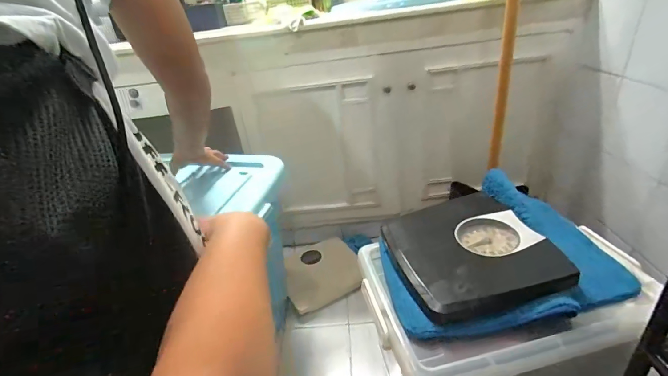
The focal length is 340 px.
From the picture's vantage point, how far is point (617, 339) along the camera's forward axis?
1.871 feet

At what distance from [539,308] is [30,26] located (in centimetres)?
73.8

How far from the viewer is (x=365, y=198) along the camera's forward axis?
1216 millimetres

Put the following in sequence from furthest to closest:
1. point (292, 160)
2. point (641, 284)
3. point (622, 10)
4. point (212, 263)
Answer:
point (292, 160) → point (622, 10) → point (641, 284) → point (212, 263)

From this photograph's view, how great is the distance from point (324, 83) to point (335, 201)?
1.352 ft

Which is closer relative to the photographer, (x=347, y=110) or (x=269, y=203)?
(x=269, y=203)

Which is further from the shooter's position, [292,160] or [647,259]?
[292,160]

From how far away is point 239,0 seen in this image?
4.028 feet

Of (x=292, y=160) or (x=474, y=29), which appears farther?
(x=292, y=160)

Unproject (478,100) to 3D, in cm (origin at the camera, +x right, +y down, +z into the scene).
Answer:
(42.6, -25.8, 101.5)

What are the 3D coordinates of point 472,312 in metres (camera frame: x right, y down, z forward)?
(0.245, 0.221, 0.607)

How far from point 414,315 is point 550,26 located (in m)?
0.979

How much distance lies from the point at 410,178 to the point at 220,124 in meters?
0.651

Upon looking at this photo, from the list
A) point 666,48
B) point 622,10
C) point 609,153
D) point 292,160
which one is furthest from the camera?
point 292,160

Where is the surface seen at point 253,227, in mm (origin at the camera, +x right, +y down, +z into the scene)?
(-85, 42, 363)

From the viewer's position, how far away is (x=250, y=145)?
1.194m

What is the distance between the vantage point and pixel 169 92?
2.027ft

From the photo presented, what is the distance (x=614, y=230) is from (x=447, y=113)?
0.563 m

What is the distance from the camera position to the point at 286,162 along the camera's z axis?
1234mm

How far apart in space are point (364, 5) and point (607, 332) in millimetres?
1102

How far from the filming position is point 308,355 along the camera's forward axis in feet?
3.140

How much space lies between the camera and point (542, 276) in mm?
626

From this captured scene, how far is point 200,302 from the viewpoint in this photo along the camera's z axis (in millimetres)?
250
